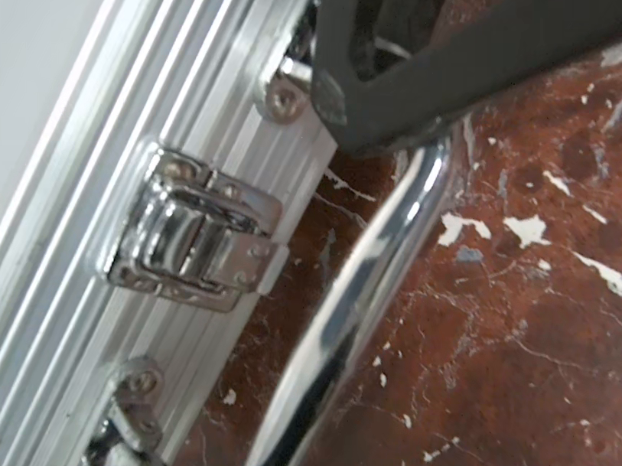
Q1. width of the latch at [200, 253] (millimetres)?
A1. 38

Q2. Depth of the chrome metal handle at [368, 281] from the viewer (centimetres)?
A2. 8.7

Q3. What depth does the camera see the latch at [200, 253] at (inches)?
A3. 4.6

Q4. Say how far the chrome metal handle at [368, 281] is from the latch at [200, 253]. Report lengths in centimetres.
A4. 4.6

